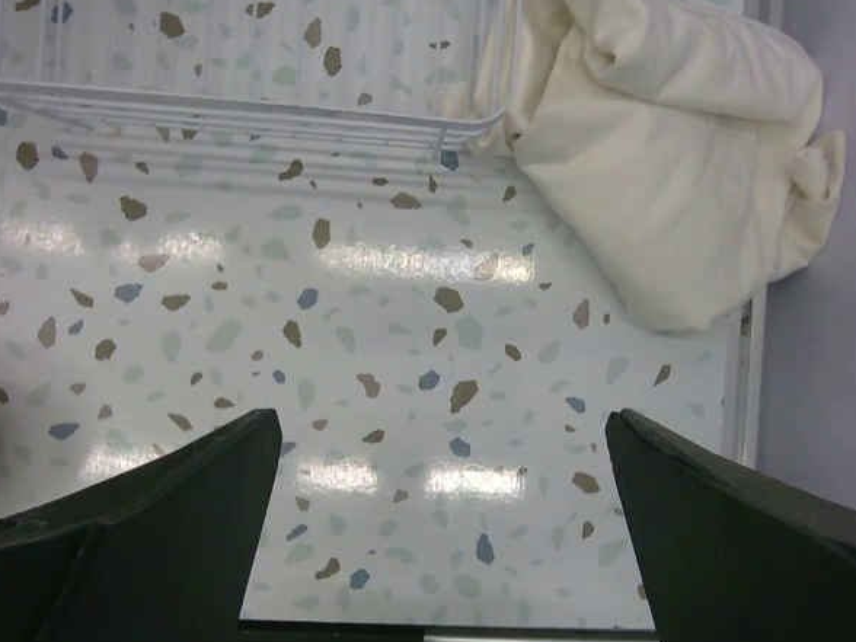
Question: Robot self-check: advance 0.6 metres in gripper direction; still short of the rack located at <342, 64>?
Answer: No.

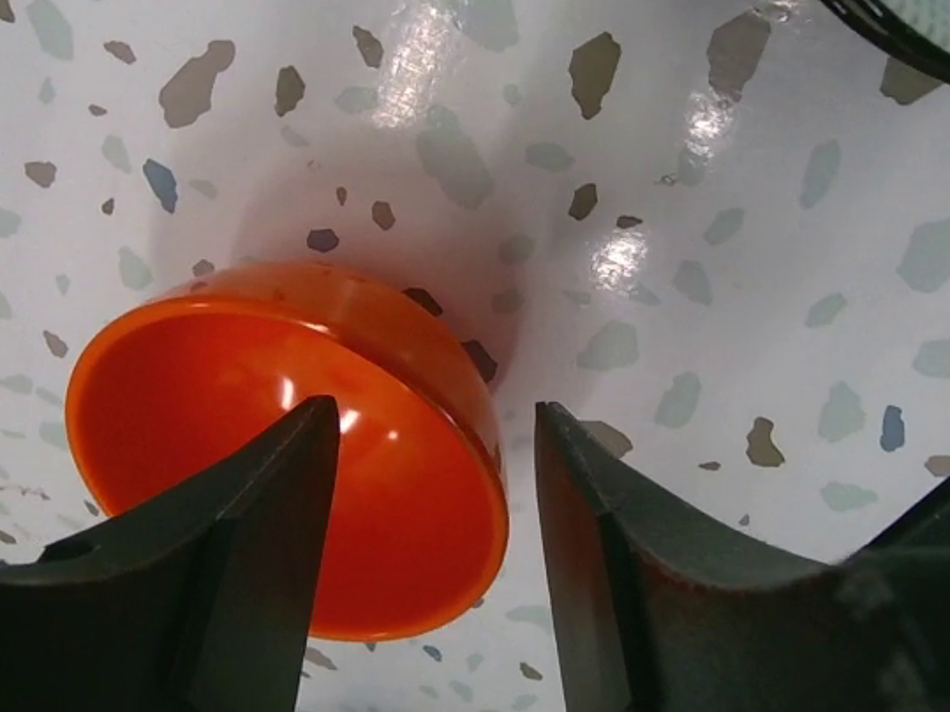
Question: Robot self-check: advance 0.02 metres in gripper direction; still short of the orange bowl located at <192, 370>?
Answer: Yes.

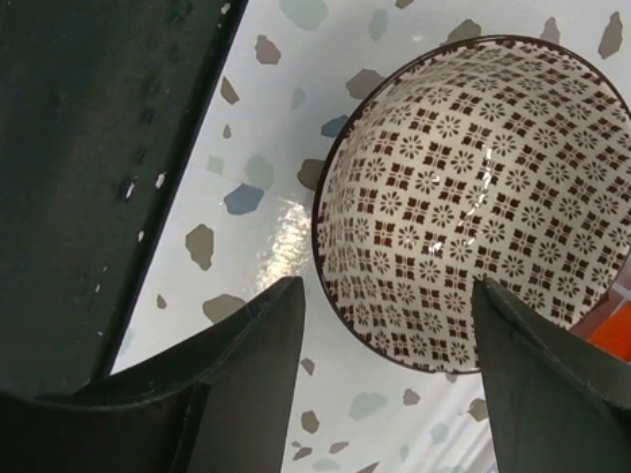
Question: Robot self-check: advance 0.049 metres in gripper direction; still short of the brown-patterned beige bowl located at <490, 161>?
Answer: Yes.

